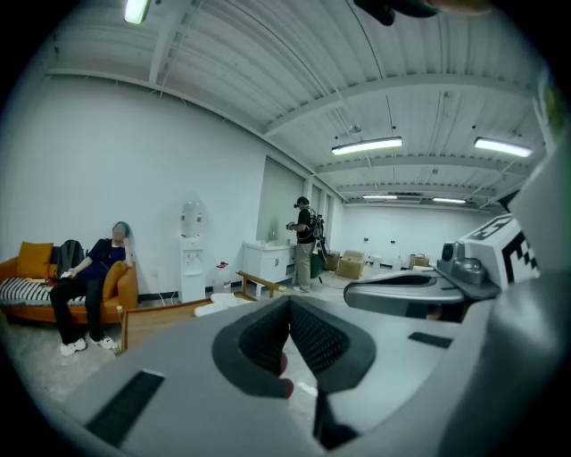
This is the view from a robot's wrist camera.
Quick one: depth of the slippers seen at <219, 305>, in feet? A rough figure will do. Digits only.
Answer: 2
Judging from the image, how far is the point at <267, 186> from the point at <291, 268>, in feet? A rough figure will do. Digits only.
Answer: 6
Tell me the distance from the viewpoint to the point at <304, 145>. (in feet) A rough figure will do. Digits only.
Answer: 9
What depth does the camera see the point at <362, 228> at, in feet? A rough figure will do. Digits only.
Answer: 17
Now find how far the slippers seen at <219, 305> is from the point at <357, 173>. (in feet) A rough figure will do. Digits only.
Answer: 14
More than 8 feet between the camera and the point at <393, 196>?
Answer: Yes.
